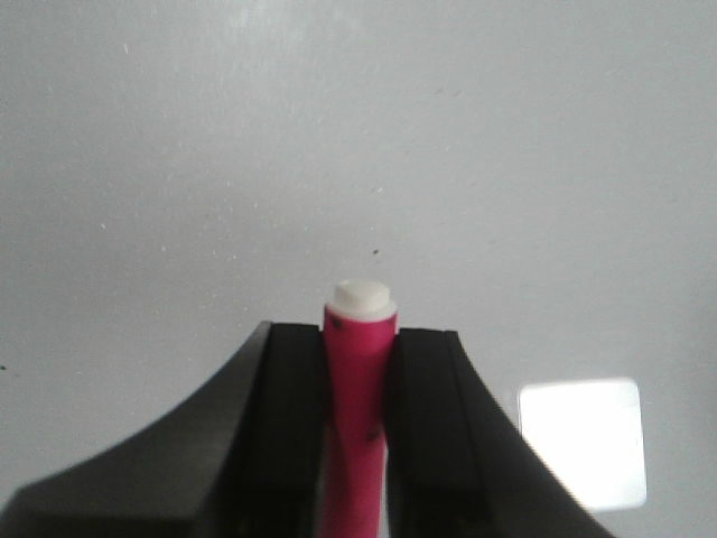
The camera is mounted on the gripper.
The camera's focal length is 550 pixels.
Would you say the spot at x=336, y=334 or the spot at x=185, y=341 is farther from the camera?
Answer: spot at x=185, y=341
What is the distance between the camera and the spot at x=271, y=296? (Unit: mm) Digits only.
Answer: 194
Where along the depth axis is the spot at x=249, y=160, counting from the camera? (Unit: mm) Digits only.
Answer: 192
Could you estimate how far the spot at x=326, y=314 is from the camera? (Unit: mm) Digits only.
Answer: 110
Estimate the camera's range to the spot at x=14, y=59. (Unit: mm) Digits only.
Answer: 188
